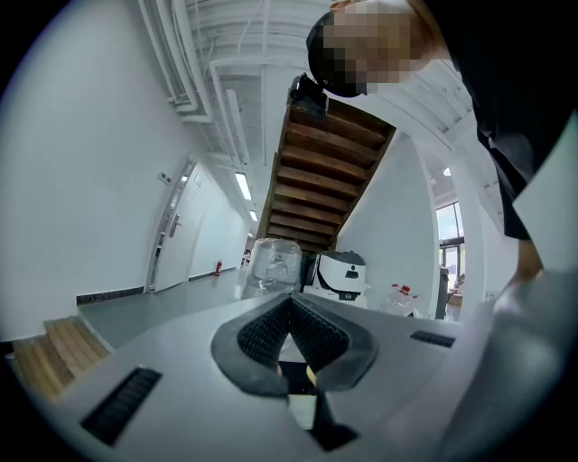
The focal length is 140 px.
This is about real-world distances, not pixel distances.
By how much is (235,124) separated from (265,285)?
1.866m

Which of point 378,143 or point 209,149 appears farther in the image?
point 209,149

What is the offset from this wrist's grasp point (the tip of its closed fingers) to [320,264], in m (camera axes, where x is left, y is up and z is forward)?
(-0.340, -0.361, 1.359)

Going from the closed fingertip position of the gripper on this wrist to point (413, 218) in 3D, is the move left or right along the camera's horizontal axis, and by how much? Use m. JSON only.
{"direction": "right", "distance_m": 1.101}

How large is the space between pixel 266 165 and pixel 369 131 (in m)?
1.612

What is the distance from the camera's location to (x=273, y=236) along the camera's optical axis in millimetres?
2366

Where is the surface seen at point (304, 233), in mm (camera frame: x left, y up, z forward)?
(-283, -97, 2420)

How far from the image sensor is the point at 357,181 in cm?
170.4

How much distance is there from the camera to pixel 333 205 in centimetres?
191.9

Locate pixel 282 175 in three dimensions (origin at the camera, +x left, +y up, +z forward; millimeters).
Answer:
(86, 670, 1673)

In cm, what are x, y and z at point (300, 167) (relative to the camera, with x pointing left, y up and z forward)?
(-14.8, 79.4, 169.3)

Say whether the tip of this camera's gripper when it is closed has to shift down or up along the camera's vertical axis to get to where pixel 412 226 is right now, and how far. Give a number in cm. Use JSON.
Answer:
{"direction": "up", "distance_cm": 6.1}

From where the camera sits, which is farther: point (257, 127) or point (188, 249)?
point (188, 249)

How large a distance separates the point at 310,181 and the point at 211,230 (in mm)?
2398

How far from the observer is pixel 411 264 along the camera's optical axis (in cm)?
89.3

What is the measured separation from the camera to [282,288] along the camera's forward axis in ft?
3.991

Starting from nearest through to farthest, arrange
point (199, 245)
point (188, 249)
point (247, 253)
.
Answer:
point (188, 249) < point (199, 245) < point (247, 253)

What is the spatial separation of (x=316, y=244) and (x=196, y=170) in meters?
2.369

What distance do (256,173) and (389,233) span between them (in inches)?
98.73

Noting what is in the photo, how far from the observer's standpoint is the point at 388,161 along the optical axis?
54.01 inches

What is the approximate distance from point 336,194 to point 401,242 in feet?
3.636

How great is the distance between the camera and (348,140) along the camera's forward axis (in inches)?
53.80

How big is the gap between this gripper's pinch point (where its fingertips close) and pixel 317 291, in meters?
1.037

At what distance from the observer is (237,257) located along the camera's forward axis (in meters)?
4.015

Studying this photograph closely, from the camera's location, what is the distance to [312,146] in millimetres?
1477

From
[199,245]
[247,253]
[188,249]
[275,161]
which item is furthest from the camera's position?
[247,253]
